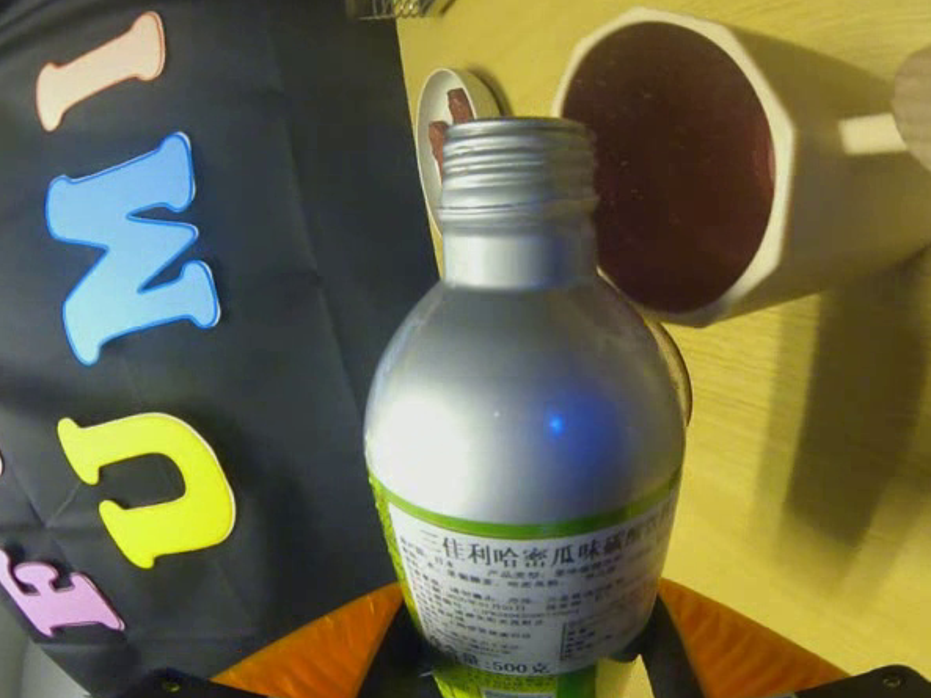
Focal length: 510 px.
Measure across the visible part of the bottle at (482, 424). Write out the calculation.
True size ~ 5.8 cm
Endpoints: (368, 400), (681, 466)
Apparent size = sqrt((681 - 368)**2 + (466 - 400)**2) = 320 px
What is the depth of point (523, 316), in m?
0.08
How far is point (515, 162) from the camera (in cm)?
7.6
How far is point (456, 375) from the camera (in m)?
0.08
